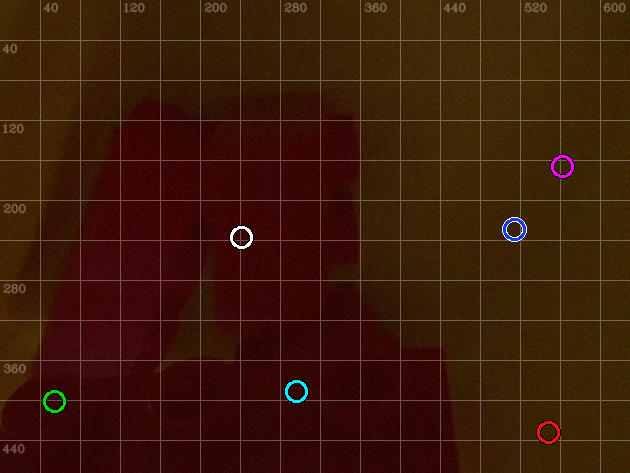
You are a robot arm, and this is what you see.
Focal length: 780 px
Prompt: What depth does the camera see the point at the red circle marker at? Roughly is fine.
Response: approximately 140 millimetres

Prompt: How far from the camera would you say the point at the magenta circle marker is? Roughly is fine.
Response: approximately 167 millimetres

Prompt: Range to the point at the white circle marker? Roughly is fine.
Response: approximately 132 millimetres

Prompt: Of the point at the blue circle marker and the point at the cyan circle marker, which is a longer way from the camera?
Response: the point at the blue circle marker

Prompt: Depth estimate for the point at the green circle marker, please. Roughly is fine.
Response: approximately 87 millimetres

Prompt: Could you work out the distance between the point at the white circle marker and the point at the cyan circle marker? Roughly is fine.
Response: approximately 50 millimetres

